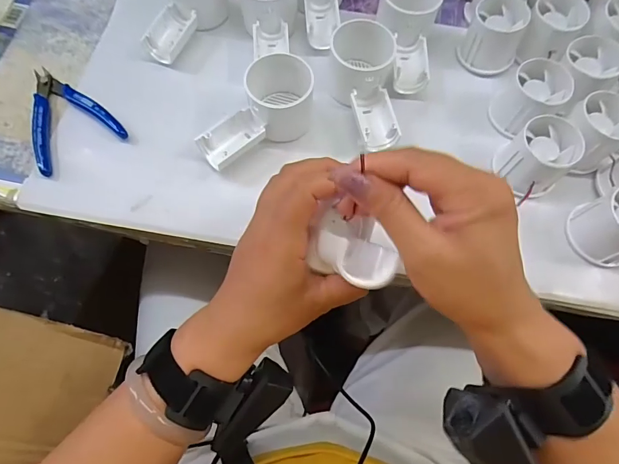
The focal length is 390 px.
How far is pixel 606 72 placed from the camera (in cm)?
36.0

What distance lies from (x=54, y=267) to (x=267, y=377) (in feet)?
2.056

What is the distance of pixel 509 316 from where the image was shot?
0.195m

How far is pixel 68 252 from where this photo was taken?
2.478 feet

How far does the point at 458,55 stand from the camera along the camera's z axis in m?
0.414

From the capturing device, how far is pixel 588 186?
1.188ft

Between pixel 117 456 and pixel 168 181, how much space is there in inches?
8.48

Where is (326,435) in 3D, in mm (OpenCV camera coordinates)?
(17, 200, 386)

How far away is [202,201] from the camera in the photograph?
13.63 inches

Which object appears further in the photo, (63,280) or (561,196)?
(63,280)

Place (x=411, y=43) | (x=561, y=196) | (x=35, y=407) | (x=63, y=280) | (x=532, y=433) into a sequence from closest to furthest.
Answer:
(x=532, y=433) → (x=35, y=407) → (x=561, y=196) → (x=411, y=43) → (x=63, y=280)

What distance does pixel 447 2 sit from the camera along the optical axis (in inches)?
17.70

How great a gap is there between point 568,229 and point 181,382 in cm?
33.9

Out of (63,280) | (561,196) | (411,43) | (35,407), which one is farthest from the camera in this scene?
(63,280)

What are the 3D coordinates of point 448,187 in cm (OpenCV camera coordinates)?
(6.7, -2.1, 18.9)

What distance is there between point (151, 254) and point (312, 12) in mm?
343

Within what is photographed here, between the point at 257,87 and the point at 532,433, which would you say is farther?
the point at 257,87

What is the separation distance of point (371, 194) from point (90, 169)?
0.924 ft

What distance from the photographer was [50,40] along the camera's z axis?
1.345ft

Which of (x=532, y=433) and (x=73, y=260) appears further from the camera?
(x=73, y=260)

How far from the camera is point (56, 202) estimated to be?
0.344m

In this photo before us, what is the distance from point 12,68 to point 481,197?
45.9 cm

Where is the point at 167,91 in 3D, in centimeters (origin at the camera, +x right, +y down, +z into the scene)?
(-14.0, -13.9, 38.6)
